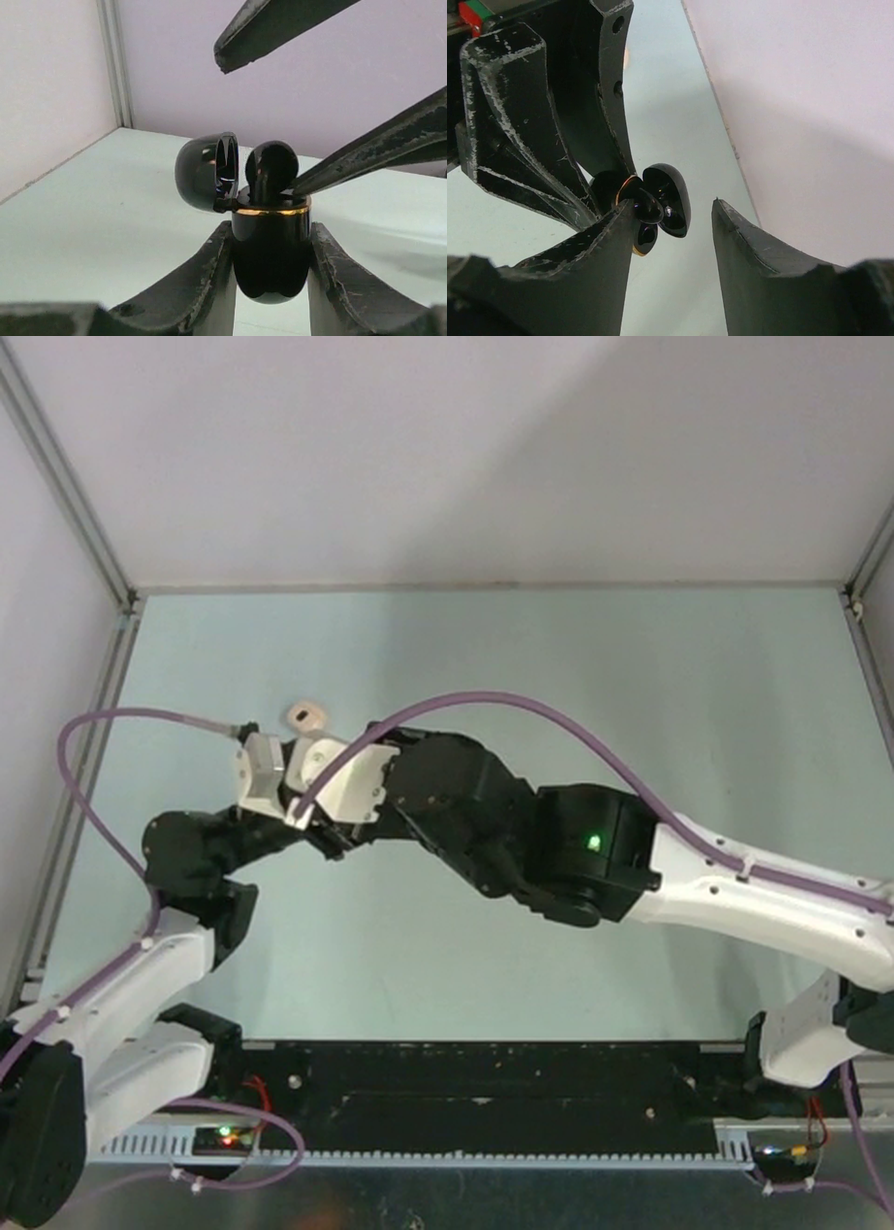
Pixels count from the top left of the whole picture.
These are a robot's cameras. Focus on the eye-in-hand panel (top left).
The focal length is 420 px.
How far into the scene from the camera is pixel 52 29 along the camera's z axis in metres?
0.792

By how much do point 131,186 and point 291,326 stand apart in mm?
402

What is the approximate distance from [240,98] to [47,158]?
1.270ft

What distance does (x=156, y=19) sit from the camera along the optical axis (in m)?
0.878

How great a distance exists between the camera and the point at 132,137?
0.932 meters

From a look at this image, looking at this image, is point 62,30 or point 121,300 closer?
point 121,300

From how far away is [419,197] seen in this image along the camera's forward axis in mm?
684

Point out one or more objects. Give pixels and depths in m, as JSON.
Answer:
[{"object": "black earbud", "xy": [272, 164], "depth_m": 0.114}, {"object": "black charging case", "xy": [272, 261], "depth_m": 0.112}]

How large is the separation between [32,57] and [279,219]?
0.762m

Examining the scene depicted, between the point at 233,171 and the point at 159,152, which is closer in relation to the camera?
the point at 233,171

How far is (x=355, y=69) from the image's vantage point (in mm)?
764

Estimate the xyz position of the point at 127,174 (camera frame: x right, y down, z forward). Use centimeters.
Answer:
(-17.2, 1.2, 79.5)

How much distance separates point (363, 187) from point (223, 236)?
0.644 meters

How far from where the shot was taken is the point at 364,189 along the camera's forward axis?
0.716m

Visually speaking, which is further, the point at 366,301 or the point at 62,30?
the point at 62,30

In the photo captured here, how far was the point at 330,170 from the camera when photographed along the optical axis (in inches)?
3.99

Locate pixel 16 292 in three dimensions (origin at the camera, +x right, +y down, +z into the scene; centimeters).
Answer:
(-25.0, 15.3, 54.4)

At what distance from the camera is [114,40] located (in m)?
0.922
